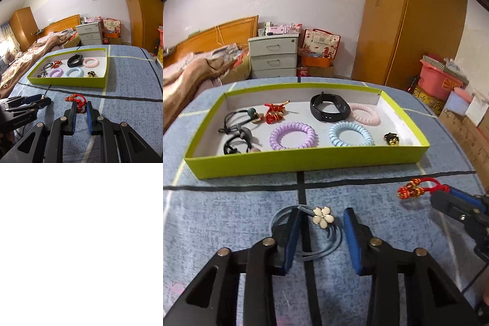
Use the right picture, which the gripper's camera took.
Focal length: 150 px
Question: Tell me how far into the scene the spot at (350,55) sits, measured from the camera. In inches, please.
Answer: The spot at (350,55) sits about 55.2 inches away.

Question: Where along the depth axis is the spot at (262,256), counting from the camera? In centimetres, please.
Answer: 6.0 centimetres.

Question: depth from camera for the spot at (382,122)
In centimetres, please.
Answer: It's roughly 23.0 centimetres from the lens.

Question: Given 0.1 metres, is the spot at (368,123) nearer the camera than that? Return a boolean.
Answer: False

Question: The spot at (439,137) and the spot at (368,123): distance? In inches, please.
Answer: My estimate is 6.5 inches.

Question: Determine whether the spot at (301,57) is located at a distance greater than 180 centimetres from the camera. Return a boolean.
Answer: False

